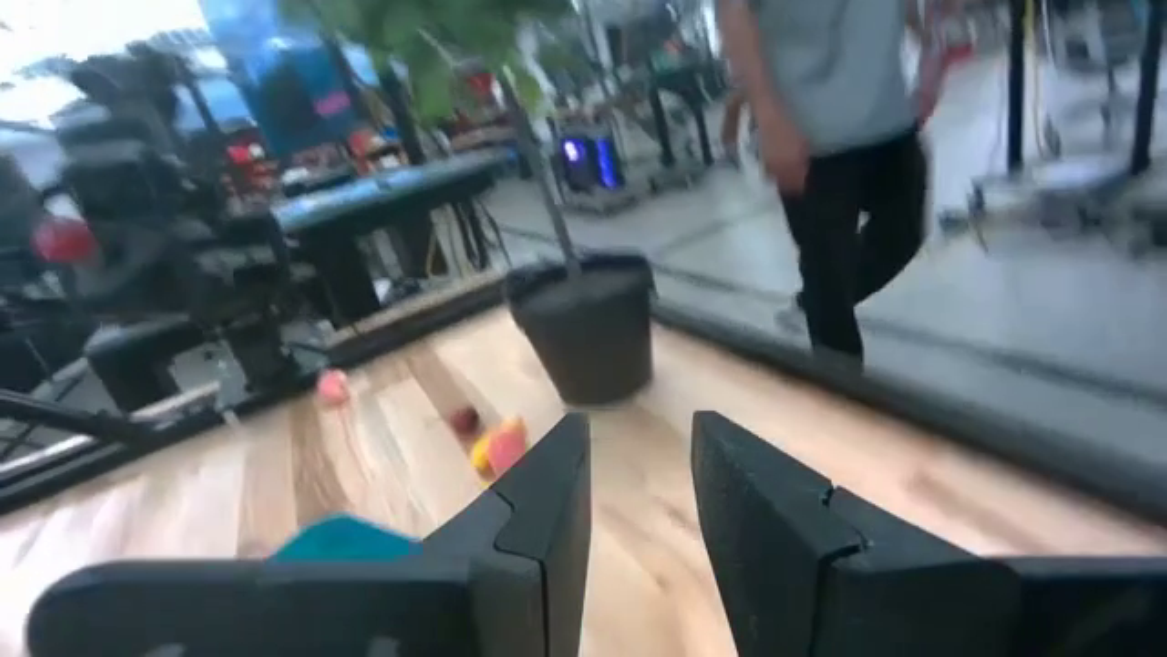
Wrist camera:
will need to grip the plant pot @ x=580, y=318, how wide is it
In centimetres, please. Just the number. 9
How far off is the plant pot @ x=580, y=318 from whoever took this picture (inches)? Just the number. 17
